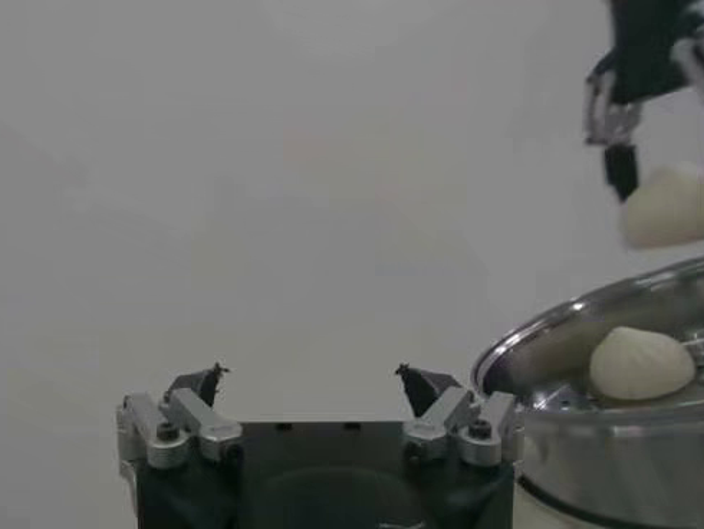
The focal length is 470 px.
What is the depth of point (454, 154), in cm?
63.8
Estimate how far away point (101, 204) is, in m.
0.606
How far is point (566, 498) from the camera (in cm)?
30.5
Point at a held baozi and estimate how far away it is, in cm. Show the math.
Location: (683, 204)
Opposite edges: (668, 167), (685, 244)
Apparent size = √((685 - 668)² + (244 - 167)²) = 79 px
True size ≈ 5.4 cm
Depth = focal length × true size / apparent size = 470 × 5.4 / 79 = 32.1 cm
